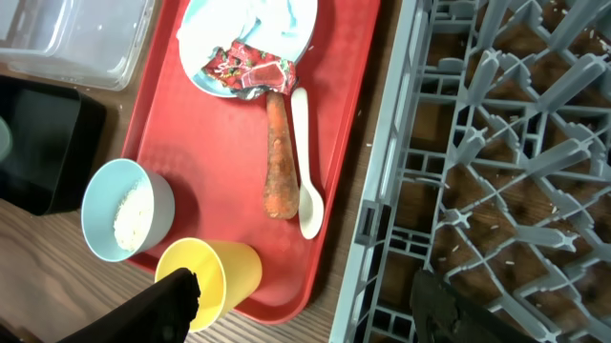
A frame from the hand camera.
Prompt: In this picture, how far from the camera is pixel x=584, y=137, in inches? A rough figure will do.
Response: Approximately 9 inches.

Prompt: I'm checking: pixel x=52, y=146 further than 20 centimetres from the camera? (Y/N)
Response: Y

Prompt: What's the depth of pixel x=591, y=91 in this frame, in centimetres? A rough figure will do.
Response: Depth: 24 centimetres.

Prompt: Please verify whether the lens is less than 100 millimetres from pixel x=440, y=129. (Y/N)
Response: N

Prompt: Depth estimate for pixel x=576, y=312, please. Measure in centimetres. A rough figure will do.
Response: Maybe 23 centimetres.

